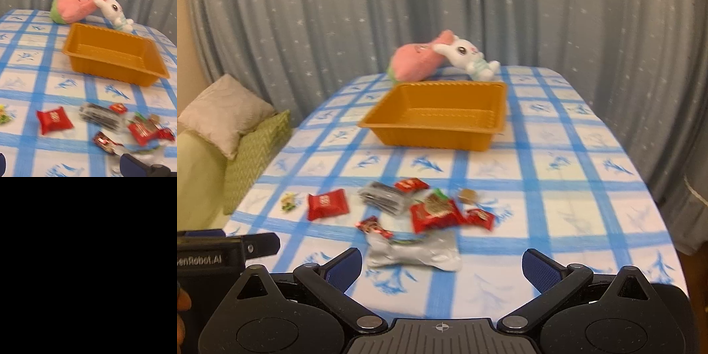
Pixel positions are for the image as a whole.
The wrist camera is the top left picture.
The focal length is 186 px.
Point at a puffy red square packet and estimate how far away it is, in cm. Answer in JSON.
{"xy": [53, 120], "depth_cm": 31.5}
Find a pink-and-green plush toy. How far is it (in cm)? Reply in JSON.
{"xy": [73, 9], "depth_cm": 62.3}
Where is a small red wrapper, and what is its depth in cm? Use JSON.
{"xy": [118, 107], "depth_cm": 36.0}
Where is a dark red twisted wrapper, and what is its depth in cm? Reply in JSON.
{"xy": [104, 142], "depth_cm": 30.6}
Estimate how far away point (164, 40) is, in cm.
75.1
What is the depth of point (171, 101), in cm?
42.8
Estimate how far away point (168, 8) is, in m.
0.818
